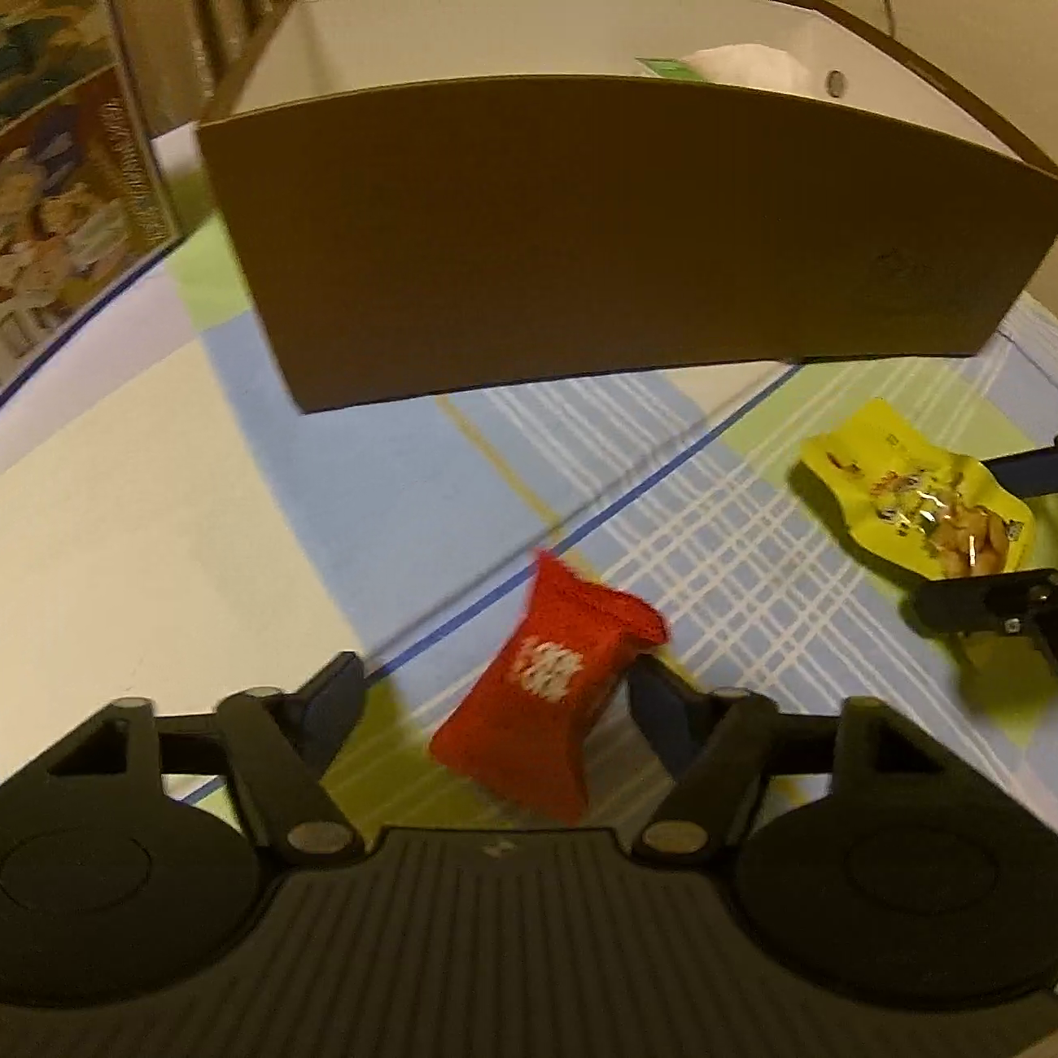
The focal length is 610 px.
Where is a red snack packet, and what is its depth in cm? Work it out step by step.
Location: (515, 732)
Edge pixels: (498, 794), (602, 585)
Size in pixels = sqrt((602 - 498)^2 + (794 - 585)^2) = 233 px
Physical size ≈ 6.1 cm
Distance = focal length * physical size / size in pixels = 610 * 6.1 / 233 = 16.0 cm
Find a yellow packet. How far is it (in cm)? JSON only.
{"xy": [922, 504], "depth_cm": 17.6}
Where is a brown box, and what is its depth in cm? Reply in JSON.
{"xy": [456, 192], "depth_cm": 14.4}
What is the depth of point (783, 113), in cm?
12.5
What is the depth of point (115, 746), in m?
0.078
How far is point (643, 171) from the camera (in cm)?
14.3
